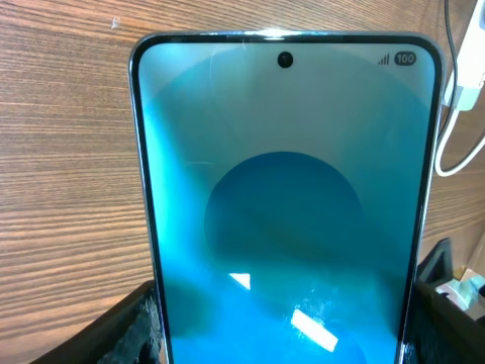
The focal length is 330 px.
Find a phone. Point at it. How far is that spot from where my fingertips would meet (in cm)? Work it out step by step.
Where the fingertips would meet: at (280, 298), depth ≈ 9.5 cm
Phone: at (286, 117), depth ≈ 7.8 cm
Forward = object depth − fingertip depth = 7.8 − 9.5 = -1.7 cm
Right of the fingertips ≈ 0.2 cm
Down from the fingertips ≈ -4.9 cm
Straight-line distance = √(forward² + right² + down²) = √((-1.7)² + 0.2² + (-4.9)²) = 5.2 cm
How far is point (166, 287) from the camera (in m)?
0.091
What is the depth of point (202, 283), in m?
0.091
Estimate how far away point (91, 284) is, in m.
0.279
